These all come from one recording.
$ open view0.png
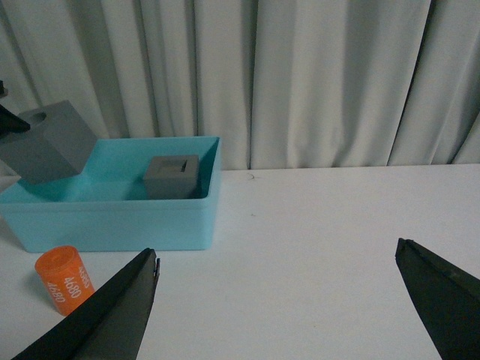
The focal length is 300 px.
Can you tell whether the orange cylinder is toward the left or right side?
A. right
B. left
B
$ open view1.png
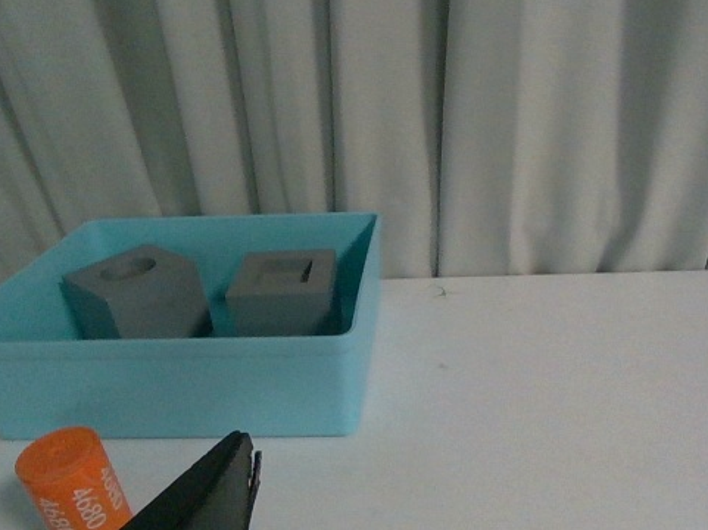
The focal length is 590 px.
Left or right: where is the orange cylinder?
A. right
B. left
B
